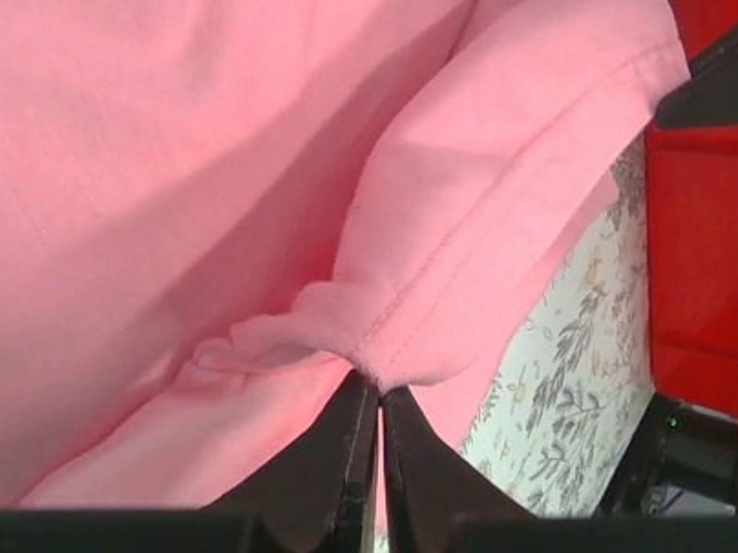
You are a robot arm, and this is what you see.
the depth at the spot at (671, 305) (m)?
about 0.466 m
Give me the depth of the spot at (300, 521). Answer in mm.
about 73 mm
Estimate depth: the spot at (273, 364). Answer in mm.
about 161 mm
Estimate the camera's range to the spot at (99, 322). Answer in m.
about 0.155 m
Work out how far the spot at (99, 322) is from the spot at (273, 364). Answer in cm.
about 3.8 cm
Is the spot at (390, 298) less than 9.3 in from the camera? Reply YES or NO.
YES
